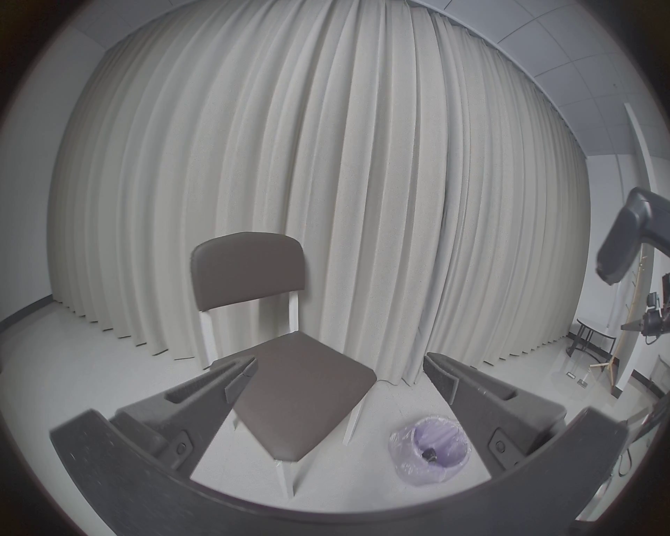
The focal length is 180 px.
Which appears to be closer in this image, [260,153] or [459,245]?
[260,153]

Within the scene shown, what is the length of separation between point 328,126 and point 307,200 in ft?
1.138

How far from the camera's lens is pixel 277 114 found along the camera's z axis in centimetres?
61.3

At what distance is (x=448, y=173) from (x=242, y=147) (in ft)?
3.159

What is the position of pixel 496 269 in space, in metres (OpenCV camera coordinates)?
(0.996, 0.001, 0.890)

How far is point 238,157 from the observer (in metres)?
0.627

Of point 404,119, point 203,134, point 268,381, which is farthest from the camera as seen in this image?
point 404,119

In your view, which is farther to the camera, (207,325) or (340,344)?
(340,344)

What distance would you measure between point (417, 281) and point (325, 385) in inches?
25.60

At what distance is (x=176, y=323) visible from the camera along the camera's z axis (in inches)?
29.52

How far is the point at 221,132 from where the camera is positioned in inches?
23.91

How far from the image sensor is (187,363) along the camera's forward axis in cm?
81.0

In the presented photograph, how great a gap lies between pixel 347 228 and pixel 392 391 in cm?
95.5

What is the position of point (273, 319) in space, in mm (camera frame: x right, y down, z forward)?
(-296, 238, 807)

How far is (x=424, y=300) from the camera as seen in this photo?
84.5 centimetres

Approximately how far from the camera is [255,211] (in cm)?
72.2

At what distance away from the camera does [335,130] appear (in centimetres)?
67.0

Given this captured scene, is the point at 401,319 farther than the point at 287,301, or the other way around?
the point at 401,319

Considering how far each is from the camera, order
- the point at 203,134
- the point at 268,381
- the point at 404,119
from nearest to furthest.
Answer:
1. the point at 268,381
2. the point at 203,134
3. the point at 404,119

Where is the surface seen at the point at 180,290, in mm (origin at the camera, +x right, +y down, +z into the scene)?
(-773, 107, 721)

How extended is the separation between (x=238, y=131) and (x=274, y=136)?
0.172m

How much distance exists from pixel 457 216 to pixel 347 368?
0.813 metres

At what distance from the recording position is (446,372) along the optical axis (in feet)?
0.215
